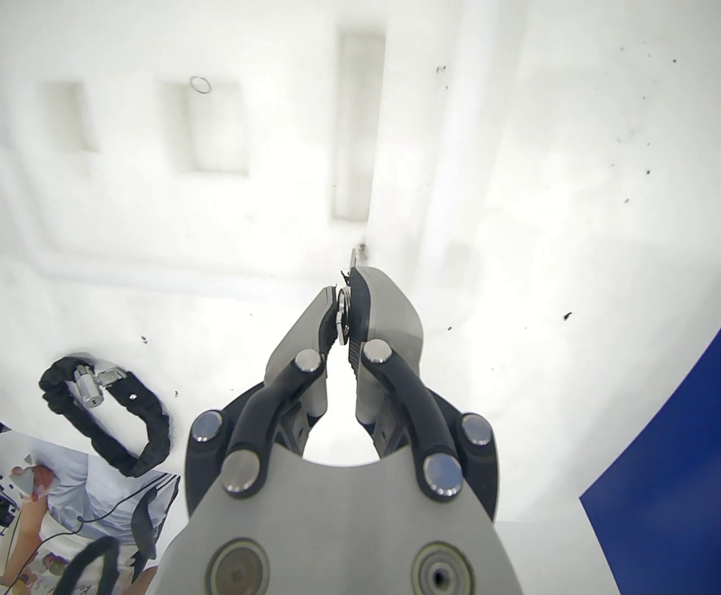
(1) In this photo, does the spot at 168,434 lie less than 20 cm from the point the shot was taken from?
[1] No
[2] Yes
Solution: [1] No
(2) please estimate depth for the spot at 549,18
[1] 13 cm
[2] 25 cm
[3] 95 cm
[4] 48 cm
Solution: [1] 13 cm
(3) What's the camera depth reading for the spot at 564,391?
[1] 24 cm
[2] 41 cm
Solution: [1] 24 cm
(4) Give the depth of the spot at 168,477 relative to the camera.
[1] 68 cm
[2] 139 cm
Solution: [1] 68 cm
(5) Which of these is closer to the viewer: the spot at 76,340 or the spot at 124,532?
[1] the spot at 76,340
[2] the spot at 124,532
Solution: [1] the spot at 76,340
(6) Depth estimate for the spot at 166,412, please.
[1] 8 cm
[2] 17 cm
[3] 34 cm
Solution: [3] 34 cm
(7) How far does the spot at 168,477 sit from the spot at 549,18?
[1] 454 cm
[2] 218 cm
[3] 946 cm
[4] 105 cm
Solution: [4] 105 cm
